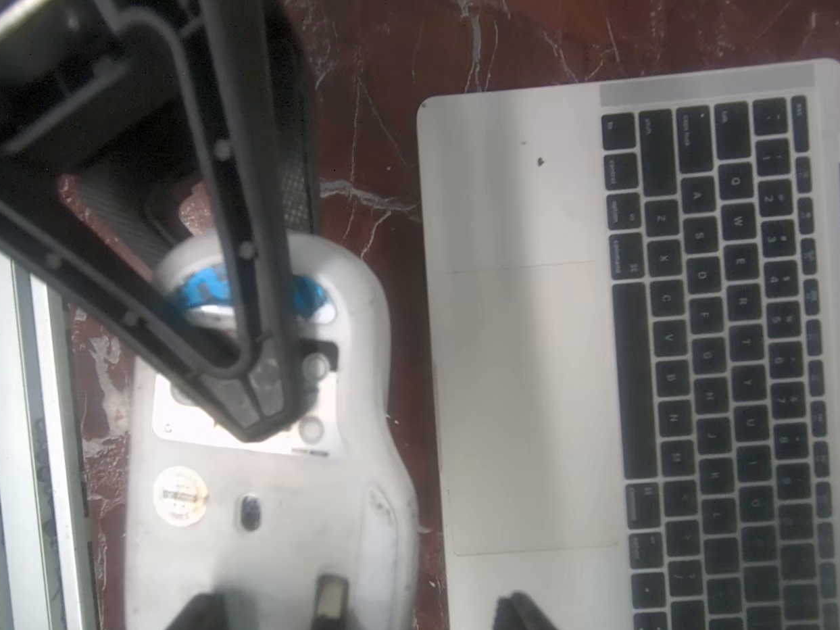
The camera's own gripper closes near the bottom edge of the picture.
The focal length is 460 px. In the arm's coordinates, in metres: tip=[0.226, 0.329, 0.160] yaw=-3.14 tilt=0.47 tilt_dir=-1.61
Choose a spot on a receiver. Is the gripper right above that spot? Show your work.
Receiver: at (326, 624)
Spot straight below the gripper: (359, 616)
Gap right in the image ≈ -0.006 m
Gap up in the image ≈ 0.000 m
Image right, in the arm's axes = (cos(yaw), sin(yaw)) = (cos(-3.14), sin(-3.14)) = (-1.000, -0.002)
Image up, in the arm's axes = (-sin(yaw), cos(yaw)) = (0.002, -1.000)
Move = gap right × image right + gap up × image up = -0.006 × (-1.000, -0.002) + 0.000 × (0.002, -1.000) = (0.006, 0.000) m
New position = tip + move = (0.226, 0.329) + (0.006, 0.000) = (0.232, 0.329) m
Distance to move = √(0.006² + 0.000²) = 0.006 m
Lined up (within 0.02 m)? 0.006 < 0.02, so yes
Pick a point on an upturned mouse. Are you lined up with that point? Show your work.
Upturned mouse: at (267, 518)
Spot straight below the gripper: (359, 616)
Gap right in the image ≈ -0.019 m
Gap up in the image ≈ 0.019 m
Image right, in the arm's axes = (cos(yaw), sin(yaw)) = (cos(-3.14), sin(-3.14)) = (-1.000, -0.002)
Image up, in the arm's axes = (-sin(yaw), cos(yaw)) = (0.002, -1.000)
Move = gap right × image right + gap up × image up = -0.019 × (-1.000, -0.002) + 0.019 × (0.002, -1.000) = (0.019, -0.019) m
New position = tip + move = (0.226, 0.329) + (0.019, -0.019) = (0.245, 0.310) m
Distance to move = √(0.019² + (-0.019)²) = 0.027 m
Lined up (within 0.02 m)? 0.027 ≥ 0.02, so no
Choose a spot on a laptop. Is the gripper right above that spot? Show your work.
Laptop: at (520, 407)
Spot straight below the gripper: (359, 616)
Gap right in the image ≈ 0.086 m
Gap up in the image ≈ 0.028 m
Image right, in the arm's axes = (cos(yaw), sin(yaw)) = (cos(-3.14), sin(-3.14)) = (-1.000, -0.002)
Image up, in the arm's axes = (-sin(yaw), cos(yaw)) = (0.002, -1.000)
Move = gap right × image right + gap up × image up = 0.086 × (-1.000, -0.002) + 0.028 × (0.002, -1.000) = (-0.086, -0.028) m
New position = tip + move = (0.226, 0.329) + (-0.086, -0.028) = (0.140, 0.301) m
Distance to move = √((-0.086)² + (-0.028)²) = 0.090 m
Lined up (within 0.02 m)? 0.090 ≥ 0.02, so no
